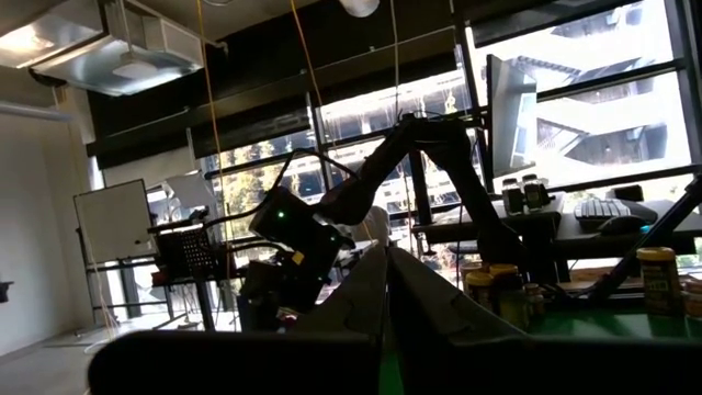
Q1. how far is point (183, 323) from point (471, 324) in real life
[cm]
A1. approx 399.8 centimetres

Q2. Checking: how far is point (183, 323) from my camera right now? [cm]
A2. Around 348.1 centimetres.

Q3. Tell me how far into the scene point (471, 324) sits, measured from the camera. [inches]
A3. It's roughly 2.4 inches from the lens.

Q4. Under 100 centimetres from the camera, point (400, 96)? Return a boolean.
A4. False

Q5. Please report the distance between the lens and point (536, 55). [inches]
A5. It's roughly 118.3 inches from the lens.

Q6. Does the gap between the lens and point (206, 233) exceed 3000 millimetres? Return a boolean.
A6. False

